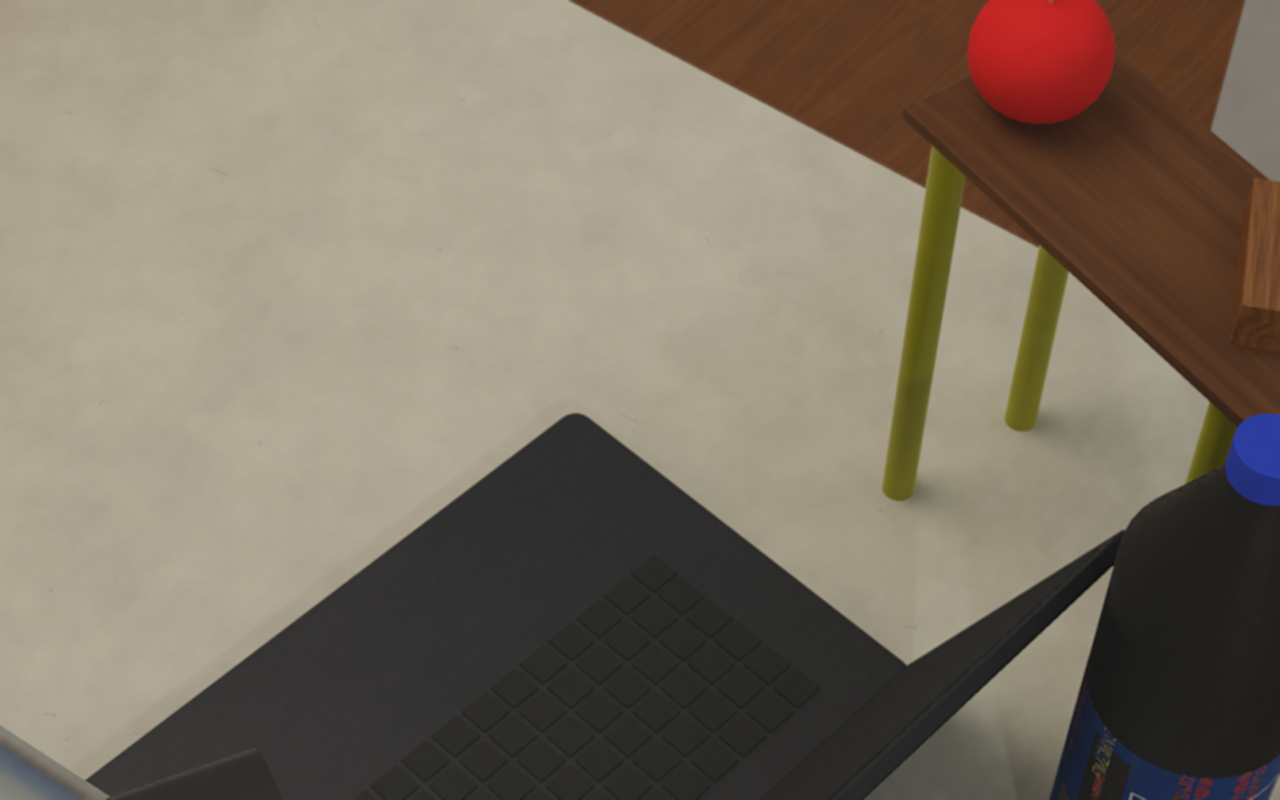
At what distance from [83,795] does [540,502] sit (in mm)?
527

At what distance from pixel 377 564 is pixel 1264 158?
79.6 cm

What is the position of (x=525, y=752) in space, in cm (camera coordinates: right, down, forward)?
(-5.3, 16.4, 114.3)

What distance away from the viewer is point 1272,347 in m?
0.98

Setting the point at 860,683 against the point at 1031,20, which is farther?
the point at 860,683

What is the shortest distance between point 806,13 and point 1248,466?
1859 millimetres

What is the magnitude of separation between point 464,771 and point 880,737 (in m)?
0.24

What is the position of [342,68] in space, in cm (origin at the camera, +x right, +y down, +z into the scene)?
(-17.7, -19.8, 146.0)

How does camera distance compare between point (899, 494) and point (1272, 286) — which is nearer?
point (1272, 286)

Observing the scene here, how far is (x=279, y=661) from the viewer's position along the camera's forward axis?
117.3 centimetres

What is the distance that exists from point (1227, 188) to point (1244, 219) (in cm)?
2.8

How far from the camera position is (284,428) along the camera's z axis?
1.28 m

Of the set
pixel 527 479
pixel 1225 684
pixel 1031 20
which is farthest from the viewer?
pixel 527 479

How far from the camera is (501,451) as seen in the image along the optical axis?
127.4 centimetres

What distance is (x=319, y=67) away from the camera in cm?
146.0

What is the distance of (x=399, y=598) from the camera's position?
47.17 inches

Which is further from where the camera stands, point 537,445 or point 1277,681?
point 537,445

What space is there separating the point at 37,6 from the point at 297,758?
57.7cm

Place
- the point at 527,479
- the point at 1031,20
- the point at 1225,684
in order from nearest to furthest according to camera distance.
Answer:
the point at 1225,684
the point at 1031,20
the point at 527,479

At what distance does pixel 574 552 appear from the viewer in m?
1.22

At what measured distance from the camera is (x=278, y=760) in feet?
3.73

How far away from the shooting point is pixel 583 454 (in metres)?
1.26

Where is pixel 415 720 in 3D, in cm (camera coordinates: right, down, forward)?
(-10.6, 15.1, 115.3)
